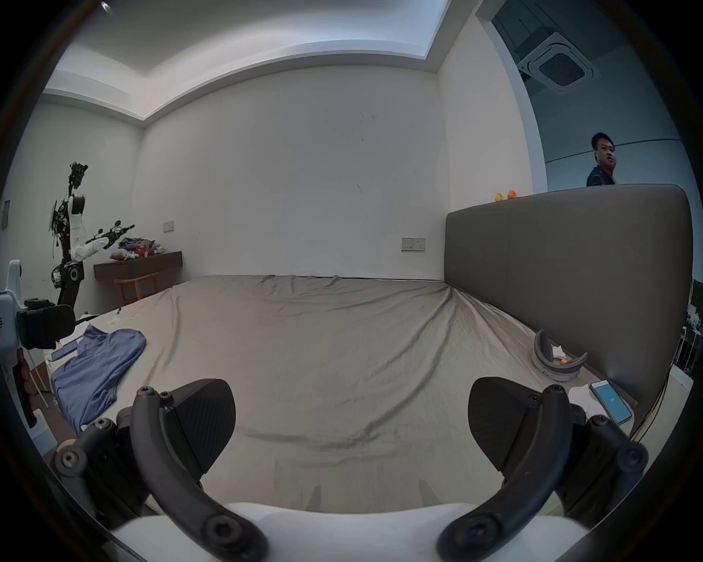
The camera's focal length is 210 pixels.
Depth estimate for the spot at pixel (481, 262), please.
926 millimetres
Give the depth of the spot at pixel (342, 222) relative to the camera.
1413 millimetres
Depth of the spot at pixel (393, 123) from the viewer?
1235 millimetres
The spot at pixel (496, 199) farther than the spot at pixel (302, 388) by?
406 millimetres
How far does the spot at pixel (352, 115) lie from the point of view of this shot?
1232 millimetres
